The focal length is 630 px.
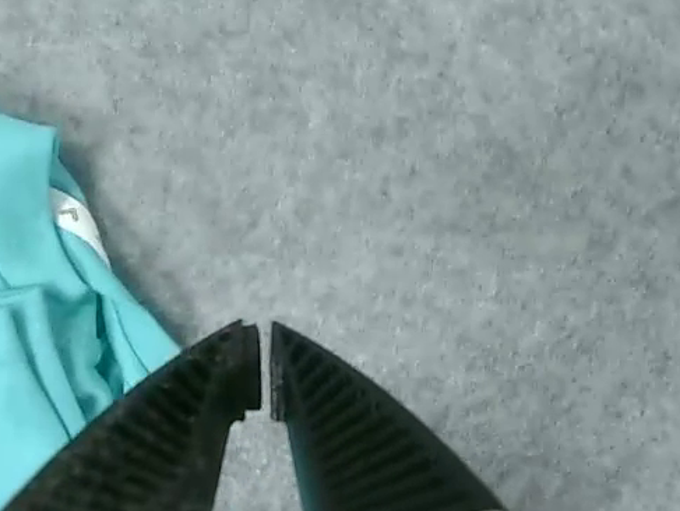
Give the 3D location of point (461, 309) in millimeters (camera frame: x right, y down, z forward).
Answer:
(42, 19, 225)

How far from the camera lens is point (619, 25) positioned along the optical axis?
21.7 centimetres

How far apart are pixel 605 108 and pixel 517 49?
37 mm

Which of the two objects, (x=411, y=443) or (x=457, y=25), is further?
(x=457, y=25)

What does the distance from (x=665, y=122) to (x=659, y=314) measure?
6.9cm

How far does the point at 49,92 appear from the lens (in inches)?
7.40

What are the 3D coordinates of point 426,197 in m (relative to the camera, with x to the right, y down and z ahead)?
(0.029, -0.019, 0.216)

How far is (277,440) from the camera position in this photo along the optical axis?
0.221 metres

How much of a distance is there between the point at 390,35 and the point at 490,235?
0.245 ft

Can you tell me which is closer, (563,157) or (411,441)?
(411,441)

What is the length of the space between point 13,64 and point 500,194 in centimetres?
16.1

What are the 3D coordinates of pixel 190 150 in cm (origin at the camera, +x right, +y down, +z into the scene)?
(-4.7, -3.3, 19.8)

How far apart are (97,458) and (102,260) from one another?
0.110 meters

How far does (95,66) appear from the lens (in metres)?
0.189

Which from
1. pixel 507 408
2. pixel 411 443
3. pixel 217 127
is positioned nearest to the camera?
pixel 411 443

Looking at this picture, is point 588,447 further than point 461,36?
Yes

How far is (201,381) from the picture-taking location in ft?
0.371

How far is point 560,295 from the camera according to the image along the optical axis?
23.1cm

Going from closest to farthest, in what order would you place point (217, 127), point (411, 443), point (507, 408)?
point (411, 443), point (217, 127), point (507, 408)

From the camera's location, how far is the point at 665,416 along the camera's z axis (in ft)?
0.814

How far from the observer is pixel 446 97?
21.1 centimetres

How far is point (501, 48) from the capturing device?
0.211 meters

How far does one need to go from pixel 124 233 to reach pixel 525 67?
0.141 m
